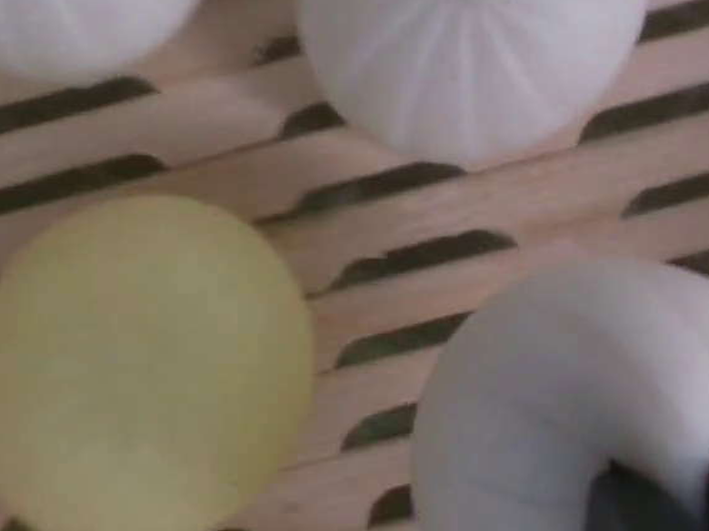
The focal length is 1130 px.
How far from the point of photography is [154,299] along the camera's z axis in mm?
166

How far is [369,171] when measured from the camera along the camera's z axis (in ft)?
0.658

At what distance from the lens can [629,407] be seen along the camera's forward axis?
0.372 ft

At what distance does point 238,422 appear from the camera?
16.6 cm

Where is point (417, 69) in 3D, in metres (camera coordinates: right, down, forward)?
(0.009, -0.029, 0.172)

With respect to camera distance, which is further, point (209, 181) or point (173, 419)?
point (209, 181)

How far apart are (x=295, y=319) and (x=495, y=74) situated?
47 millimetres

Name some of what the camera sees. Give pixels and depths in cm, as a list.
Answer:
- yellow bun [135,369]: 16.5 cm
- held bun [585,401]: 11.6 cm

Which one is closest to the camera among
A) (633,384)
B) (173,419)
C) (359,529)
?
(633,384)

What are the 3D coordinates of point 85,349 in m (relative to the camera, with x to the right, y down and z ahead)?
(-0.040, 0.013, 0.167)

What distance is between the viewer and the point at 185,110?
7.87 inches

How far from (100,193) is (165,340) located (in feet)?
0.148

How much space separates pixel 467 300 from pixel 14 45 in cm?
8.7

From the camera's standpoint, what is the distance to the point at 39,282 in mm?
173

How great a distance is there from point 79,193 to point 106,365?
4.6 cm

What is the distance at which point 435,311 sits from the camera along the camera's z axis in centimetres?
19.9

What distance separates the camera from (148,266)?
168mm

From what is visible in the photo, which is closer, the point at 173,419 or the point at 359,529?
the point at 173,419
